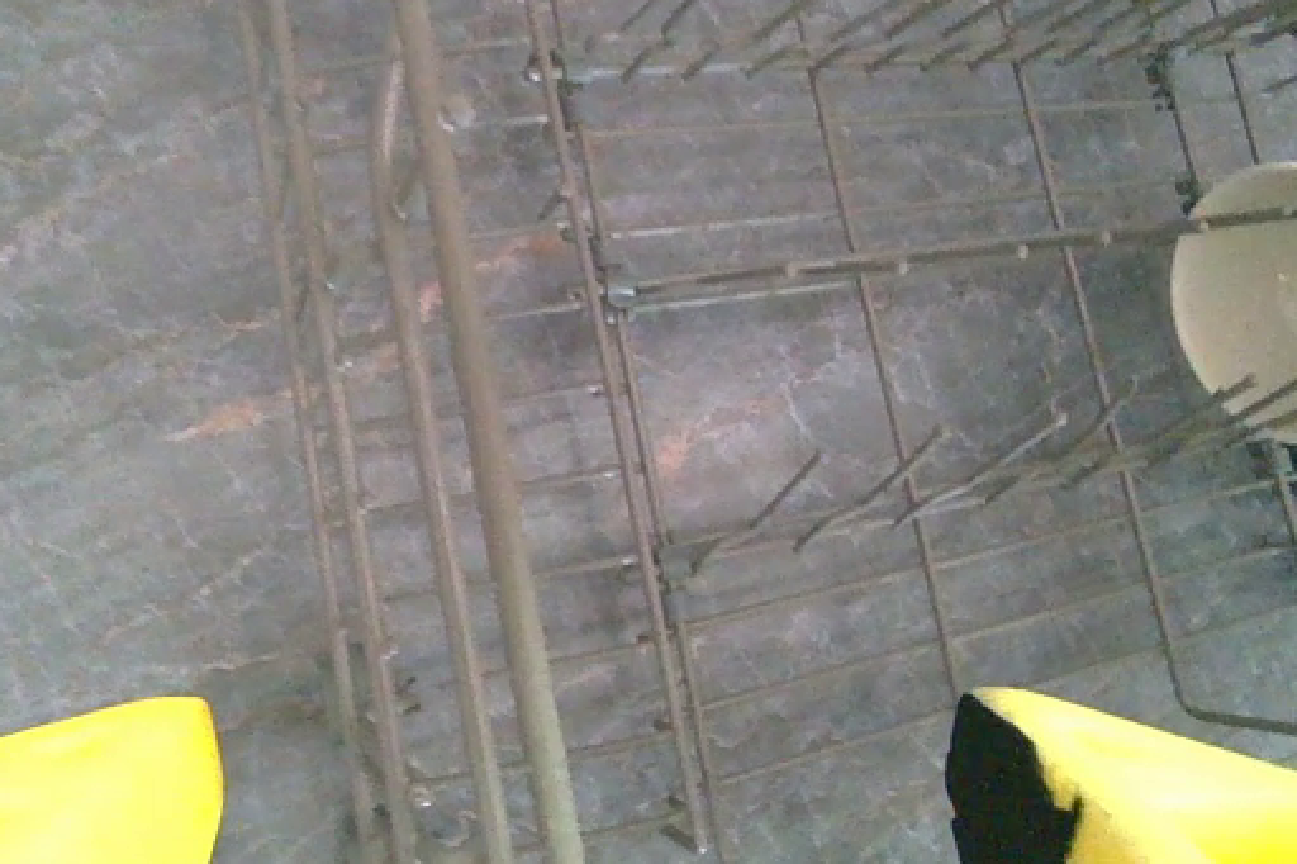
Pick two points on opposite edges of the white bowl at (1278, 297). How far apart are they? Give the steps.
Real span ≈ 11.7 cm
Edge pixels: (1279, 163), (1279, 439)
Span in the image = 439 - 163 = 276 px
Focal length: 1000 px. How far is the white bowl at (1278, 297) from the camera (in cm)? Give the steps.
Depth = focal length · real span / span in the image = 1000 · 11.7 / 276 = 42.4 cm
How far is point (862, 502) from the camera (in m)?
0.414
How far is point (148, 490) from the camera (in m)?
0.337
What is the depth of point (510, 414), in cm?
38.1
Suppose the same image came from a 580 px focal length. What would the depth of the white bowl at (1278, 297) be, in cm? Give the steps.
Depth = focal length · real span / span in the image = 580 · 11.7 / 276 = 24.6 cm
